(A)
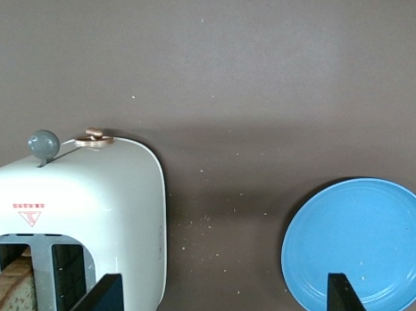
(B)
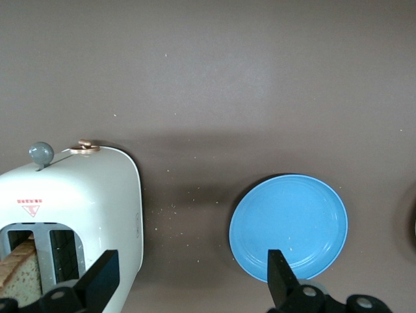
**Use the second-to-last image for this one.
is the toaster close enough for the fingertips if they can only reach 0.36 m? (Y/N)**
Y

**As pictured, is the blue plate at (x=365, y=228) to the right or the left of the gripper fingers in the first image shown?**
right

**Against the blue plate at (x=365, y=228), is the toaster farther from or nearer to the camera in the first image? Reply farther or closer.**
closer

